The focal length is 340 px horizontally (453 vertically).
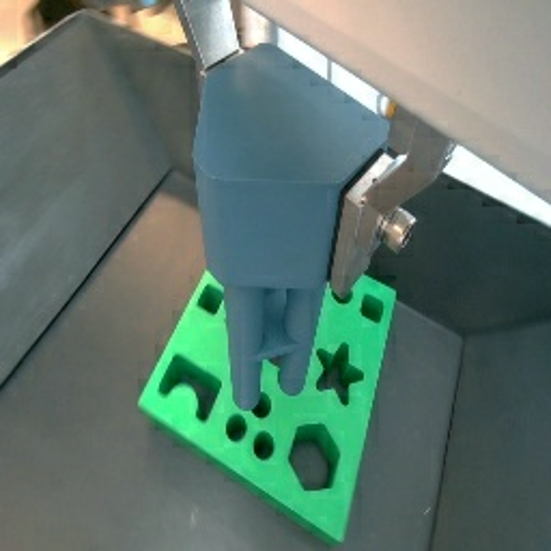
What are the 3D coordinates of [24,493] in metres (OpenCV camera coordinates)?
(-0.265, 0.178, 0.360)

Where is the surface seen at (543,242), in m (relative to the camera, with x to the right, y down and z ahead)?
(0.291, -0.027, 0.353)

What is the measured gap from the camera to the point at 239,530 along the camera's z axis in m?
0.35

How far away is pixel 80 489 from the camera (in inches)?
14.34

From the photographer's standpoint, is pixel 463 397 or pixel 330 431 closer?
pixel 330 431

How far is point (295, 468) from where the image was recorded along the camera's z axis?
377 mm

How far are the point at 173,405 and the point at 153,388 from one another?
0.088 ft

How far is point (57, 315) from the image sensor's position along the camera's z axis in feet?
1.47

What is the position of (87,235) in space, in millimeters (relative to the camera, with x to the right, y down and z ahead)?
(-260, -43, 477)

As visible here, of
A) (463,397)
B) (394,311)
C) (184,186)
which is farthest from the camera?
(184,186)

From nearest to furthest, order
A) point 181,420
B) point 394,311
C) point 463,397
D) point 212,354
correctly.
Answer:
point 181,420, point 212,354, point 463,397, point 394,311

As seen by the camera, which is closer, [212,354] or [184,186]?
[212,354]

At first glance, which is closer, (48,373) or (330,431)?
(330,431)

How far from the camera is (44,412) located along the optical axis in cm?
39.7

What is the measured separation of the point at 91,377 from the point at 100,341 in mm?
38

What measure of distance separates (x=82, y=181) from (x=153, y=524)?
356 mm

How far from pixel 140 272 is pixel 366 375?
327 millimetres

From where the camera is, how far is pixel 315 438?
0.38m

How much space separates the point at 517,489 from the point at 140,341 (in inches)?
17.17

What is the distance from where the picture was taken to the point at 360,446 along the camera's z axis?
347 mm

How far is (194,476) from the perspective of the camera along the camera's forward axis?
0.38 m

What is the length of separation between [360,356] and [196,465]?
210 millimetres

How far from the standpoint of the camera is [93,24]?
1.658 feet
